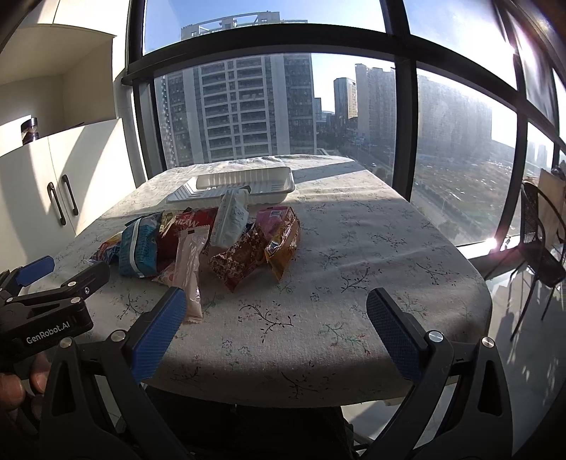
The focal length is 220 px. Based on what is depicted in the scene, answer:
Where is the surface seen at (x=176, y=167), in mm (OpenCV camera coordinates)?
(-465, -279, 924)

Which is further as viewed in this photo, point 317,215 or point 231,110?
point 231,110

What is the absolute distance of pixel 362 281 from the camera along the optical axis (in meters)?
0.229

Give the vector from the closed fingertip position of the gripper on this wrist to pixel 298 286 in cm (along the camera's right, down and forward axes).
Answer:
(2.4, 2.8, 10.4)

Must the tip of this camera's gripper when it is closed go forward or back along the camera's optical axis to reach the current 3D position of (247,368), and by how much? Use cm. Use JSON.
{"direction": "forward", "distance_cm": 2.3}

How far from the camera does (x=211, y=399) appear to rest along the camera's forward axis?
0.143 m

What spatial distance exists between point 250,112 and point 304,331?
85.4 cm

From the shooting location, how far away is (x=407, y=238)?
29.3 cm

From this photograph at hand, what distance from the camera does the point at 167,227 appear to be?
27.8cm

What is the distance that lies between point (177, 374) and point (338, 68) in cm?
101.3

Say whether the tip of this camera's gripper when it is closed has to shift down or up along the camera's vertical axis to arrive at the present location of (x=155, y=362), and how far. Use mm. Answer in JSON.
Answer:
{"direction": "down", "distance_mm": 18}

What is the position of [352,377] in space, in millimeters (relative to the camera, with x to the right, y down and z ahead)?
(63, 123, 141)

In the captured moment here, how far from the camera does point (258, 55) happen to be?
67.1 centimetres

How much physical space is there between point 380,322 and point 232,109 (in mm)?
920

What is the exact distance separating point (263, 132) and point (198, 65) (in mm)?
425

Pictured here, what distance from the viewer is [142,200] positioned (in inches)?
21.49

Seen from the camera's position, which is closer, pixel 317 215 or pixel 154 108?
pixel 317 215

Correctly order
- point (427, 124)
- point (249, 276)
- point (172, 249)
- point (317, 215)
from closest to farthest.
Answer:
point (249, 276)
point (172, 249)
point (317, 215)
point (427, 124)

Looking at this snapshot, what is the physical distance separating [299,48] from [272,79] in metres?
0.176

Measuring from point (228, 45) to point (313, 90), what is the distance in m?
0.386

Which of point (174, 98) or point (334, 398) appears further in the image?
point (174, 98)

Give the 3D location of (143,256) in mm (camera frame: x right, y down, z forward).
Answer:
(-170, 38, 242)

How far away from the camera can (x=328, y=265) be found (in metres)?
0.259

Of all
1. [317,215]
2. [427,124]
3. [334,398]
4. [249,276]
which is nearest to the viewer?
[334,398]

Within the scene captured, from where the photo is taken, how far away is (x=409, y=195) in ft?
2.792

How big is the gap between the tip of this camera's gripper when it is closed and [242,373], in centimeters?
9.1

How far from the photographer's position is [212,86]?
29.51 inches
